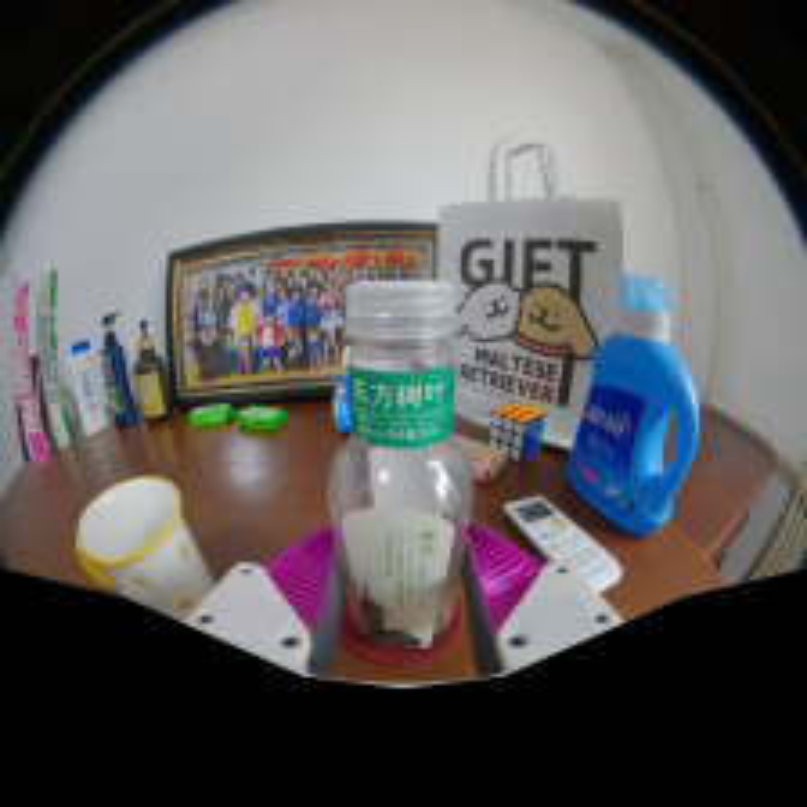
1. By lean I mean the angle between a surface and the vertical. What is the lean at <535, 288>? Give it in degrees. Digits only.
2
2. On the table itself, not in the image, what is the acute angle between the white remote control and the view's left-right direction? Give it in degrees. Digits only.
74
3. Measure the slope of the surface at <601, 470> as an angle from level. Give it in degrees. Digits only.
87
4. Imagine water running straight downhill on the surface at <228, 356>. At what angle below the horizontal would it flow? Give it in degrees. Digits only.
80
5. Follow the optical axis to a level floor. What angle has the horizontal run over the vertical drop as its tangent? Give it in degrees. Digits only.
69
